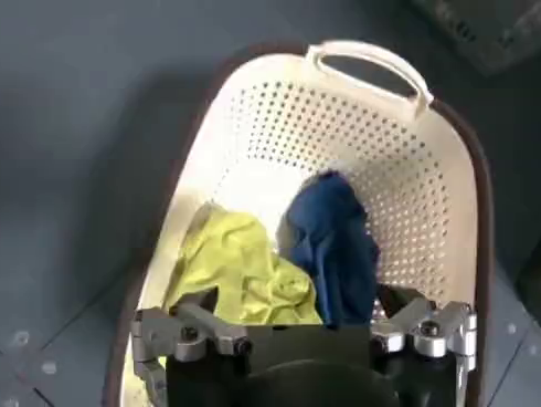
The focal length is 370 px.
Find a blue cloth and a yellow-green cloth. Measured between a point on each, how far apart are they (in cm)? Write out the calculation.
Blue cloth: at (332, 243), depth ≈ 50.2 cm
Yellow-green cloth: at (235, 265), depth ≈ 42.6 cm
Difference in the image plane ≈ 12.5 cm
Depth difference = 50.2 − 42.6 = 7.6 cm
Distance = √(difference in the image plane² + depth difference²) = √(12.5² + 7.6²) = 14.6 cm
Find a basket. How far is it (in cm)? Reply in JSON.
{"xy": [427, 198], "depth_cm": 44.5}
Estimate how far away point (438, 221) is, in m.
0.429
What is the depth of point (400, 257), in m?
0.483
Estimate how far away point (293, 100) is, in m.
0.438
